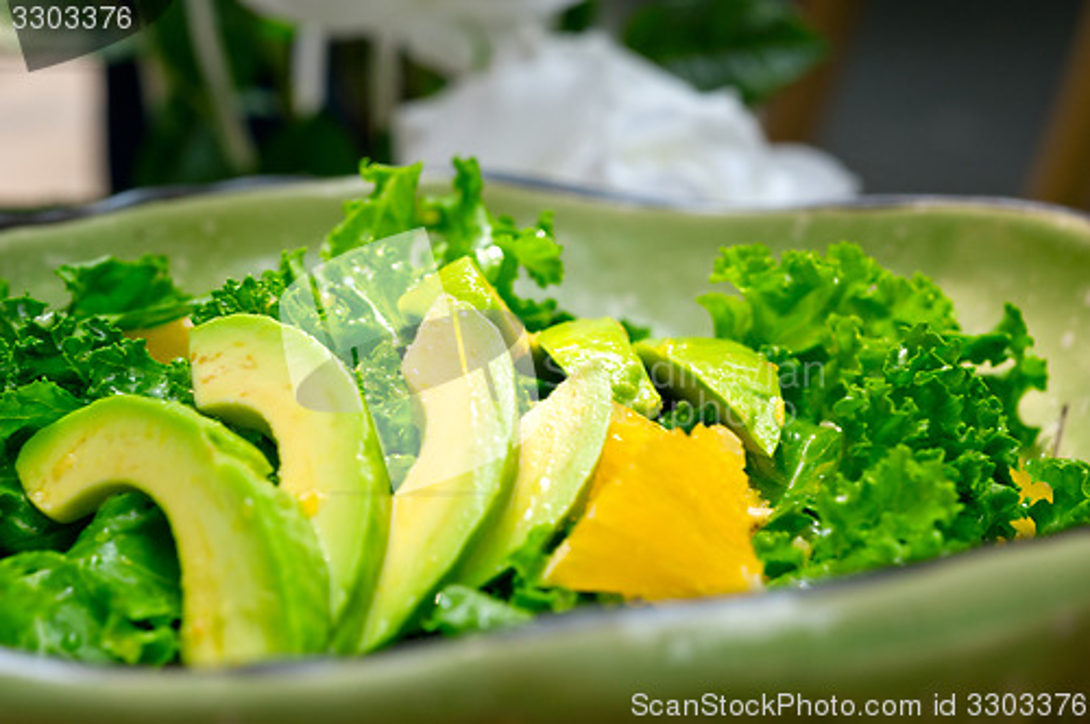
The green kale leaf seen at 125,291 and the yellow fruit chunk seen at 663,517 differ in depth, and the closer of them is the yellow fruit chunk.
Along the camera's viewing axis, the green leafy vegetable seen at 877,411 is 433mm out.
Seen from the camera, the sliced avocado seen at 445,461 lies at a depth of 389mm.
